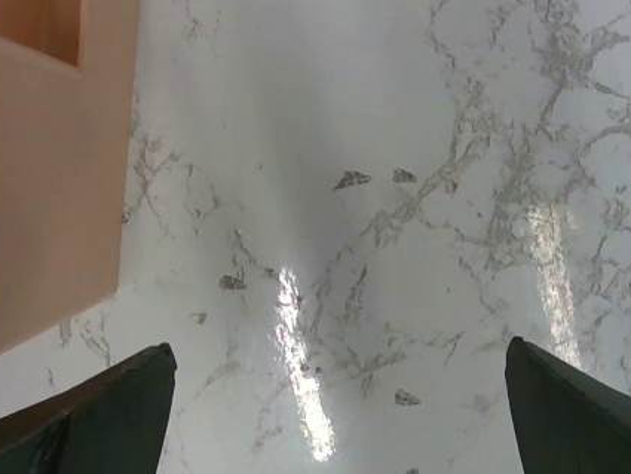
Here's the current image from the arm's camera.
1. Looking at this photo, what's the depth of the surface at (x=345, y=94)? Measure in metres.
Depth: 0.23 m.
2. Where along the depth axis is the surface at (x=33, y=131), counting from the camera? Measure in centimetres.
Its depth is about 16 cm.
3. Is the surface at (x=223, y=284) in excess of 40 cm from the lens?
no
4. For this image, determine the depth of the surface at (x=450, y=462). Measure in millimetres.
About 237 mm.
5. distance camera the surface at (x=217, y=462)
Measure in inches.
Roughly 10 in from the viewpoint.
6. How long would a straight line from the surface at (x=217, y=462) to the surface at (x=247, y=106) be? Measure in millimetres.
The distance is about 147 mm.
